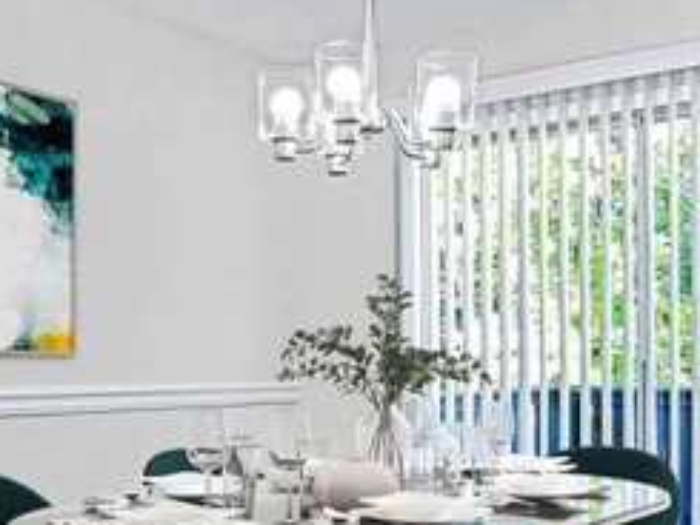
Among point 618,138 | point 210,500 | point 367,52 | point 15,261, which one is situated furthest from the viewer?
point 618,138

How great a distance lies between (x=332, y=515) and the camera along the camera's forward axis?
2009 mm

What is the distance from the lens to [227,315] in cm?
429

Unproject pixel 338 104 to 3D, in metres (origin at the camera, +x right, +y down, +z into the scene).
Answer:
(-0.03, -0.34, 2.42)

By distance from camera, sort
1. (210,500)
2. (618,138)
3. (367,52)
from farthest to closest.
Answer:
(618,138), (367,52), (210,500)

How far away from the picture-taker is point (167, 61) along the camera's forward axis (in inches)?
161

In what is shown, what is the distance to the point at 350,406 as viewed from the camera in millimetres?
4487

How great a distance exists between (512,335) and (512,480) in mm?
1730

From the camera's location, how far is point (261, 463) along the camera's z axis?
2264 mm

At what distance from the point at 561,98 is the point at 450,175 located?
1.66ft

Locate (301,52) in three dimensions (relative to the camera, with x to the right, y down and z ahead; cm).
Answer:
(-21, -84, 453)

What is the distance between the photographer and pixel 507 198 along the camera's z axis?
4.17 meters

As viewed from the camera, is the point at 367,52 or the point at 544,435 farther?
the point at 544,435

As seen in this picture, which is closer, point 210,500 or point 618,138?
point 210,500

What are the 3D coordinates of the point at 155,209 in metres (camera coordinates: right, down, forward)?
(-0.71, -0.19, 3.99)

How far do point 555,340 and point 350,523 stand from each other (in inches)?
88.1

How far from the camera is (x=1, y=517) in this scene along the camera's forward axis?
247 centimetres

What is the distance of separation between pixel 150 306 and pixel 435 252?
1.15 metres

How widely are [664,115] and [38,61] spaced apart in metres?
2.10

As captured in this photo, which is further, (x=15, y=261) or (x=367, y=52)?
(x=15, y=261)

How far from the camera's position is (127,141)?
12.7 feet

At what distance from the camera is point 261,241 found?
14.8 feet

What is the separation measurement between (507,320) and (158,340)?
50.7 inches
